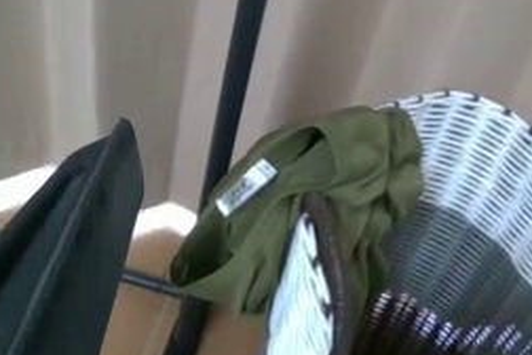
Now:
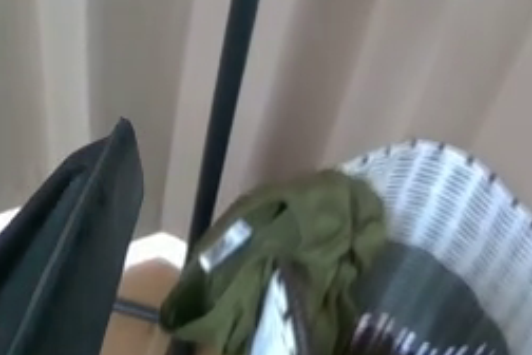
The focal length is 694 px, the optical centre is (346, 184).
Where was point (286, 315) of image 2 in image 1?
[315, 261]
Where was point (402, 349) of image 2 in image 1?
[425, 325]
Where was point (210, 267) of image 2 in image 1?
[228, 211]
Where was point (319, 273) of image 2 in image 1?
[352, 217]
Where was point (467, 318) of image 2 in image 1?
[501, 286]
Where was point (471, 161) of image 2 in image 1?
[509, 113]
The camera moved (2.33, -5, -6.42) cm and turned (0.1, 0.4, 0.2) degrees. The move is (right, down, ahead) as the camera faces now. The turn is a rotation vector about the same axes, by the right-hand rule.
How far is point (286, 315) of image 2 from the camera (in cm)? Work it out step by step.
Same point in image 1: (315, 261)
Lens distortion: small
Without the rotation = (315, 261) rotated by (-0.1, -0.4, -0.2) degrees = (310, 262)
Parallax in y = 262 − 315 = -53 px
Pixels from centre = 262 − 184 = 78 px
Depth = (focal length × move down − pixels from centre × move ahead) / parallax = (694 × (-5) − 78 × (-6.42)) / (-53) = (-3470 − (-500.76)) / (-53) = -2969.24 / (-53) = 56.0 cm
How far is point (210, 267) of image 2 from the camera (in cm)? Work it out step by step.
Same point in image 1: (228, 211)
Lens distortion: small
Without the rotation = (228, 211) rotated by (-0.1, -0.4, -0.2) degrees = (223, 213)
Parallax in y = 213 − 267 = -54 px
Pixels from centre = 213 − 184 = 29 px
Depth = (focal length × move down − pixels from centre × move ahead) / parallax = (694 × (-5) − 29 × (-6.42)) / (-54) = (-3470 − (-186.18)) / (-54) = -3283.82 / (-54) = 60.8 cm
